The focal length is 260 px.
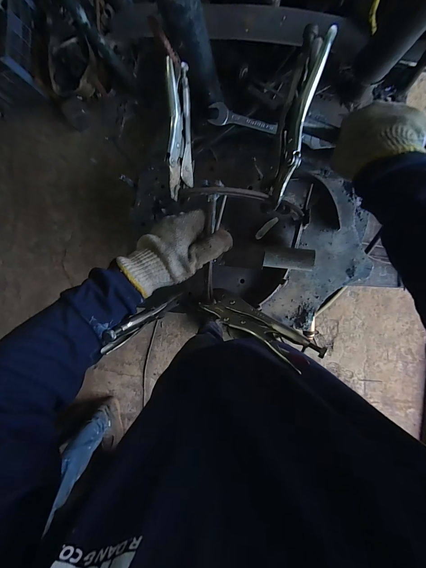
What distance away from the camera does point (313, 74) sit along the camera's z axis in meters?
0.31

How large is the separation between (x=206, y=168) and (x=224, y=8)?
0.727 ft

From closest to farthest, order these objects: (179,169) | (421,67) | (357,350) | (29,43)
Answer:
(179,169) < (421,67) < (357,350) < (29,43)

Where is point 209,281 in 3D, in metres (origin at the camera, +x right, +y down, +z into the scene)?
(-0.005, -0.004, 0.357)

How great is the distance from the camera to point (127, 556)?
15.1cm

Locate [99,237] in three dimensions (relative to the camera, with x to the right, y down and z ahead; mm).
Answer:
(-691, -281, 1559)

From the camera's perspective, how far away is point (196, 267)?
1.061ft

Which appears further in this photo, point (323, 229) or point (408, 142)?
point (323, 229)

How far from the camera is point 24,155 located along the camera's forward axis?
1.56m

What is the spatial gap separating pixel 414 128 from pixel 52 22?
182.4 cm

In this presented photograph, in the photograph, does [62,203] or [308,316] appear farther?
[62,203]

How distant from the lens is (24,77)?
1.32 m

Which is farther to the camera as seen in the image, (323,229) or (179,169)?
(323,229)

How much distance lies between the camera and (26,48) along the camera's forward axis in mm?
1329

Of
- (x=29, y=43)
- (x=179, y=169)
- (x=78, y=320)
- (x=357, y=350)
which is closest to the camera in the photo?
(x=78, y=320)

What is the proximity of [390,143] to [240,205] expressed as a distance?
0.715 ft

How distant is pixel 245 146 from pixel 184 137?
160mm

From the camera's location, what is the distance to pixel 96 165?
4.830ft

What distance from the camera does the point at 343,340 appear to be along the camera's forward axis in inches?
47.26

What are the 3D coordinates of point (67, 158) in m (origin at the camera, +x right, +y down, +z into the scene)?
(-0.801, -0.692, 1.409)

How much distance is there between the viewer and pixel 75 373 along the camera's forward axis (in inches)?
11.01

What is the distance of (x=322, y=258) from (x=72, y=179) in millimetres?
1508

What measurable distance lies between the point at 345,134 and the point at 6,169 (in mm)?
1963
